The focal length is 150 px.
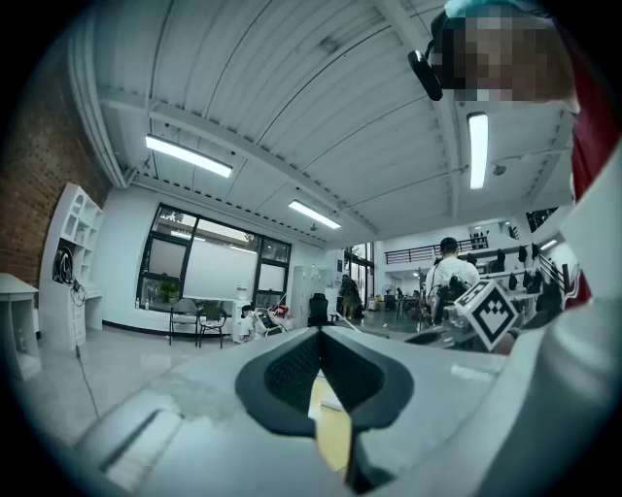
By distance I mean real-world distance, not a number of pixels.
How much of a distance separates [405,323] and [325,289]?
8.107ft

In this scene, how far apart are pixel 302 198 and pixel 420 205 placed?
7.392 ft

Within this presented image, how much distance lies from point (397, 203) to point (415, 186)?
51.0cm

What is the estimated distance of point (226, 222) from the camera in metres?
3.092

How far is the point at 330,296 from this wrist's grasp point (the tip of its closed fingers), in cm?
414.2

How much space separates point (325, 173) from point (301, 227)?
2.062 m

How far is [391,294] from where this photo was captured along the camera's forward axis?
5.637 metres

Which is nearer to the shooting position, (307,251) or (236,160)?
(236,160)

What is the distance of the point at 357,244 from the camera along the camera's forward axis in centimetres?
396.5

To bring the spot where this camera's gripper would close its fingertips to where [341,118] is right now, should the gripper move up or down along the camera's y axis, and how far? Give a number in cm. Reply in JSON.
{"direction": "up", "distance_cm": 137.9}

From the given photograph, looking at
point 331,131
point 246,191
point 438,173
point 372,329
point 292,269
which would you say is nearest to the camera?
point 331,131

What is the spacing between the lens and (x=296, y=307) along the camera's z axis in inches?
134.85

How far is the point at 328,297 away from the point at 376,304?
9.029 ft

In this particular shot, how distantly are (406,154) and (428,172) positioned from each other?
1.641 ft

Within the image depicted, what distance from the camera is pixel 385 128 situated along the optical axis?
1188 millimetres

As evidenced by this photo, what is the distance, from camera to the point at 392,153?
4.864ft

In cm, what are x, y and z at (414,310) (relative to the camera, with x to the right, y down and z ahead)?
(337.8, 201.9, 414.7)

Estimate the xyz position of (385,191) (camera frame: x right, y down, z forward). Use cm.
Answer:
(118.3, -96.8, 218.7)

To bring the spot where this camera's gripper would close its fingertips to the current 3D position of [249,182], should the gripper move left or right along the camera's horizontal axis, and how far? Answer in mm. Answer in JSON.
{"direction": "left", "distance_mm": 1089}

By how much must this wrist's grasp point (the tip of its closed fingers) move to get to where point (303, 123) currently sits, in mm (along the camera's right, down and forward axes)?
(-112, -1385, 1145)

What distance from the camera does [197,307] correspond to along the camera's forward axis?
248.2cm

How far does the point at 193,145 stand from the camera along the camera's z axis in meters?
1.369

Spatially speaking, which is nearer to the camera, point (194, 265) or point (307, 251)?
point (194, 265)

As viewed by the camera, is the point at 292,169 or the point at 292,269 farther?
the point at 292,269

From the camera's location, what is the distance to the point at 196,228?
8.730 feet

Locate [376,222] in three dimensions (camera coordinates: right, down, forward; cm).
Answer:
(148.5, -64.8, 327.2)

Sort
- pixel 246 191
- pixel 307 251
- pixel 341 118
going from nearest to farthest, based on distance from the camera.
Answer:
1. pixel 341 118
2. pixel 246 191
3. pixel 307 251
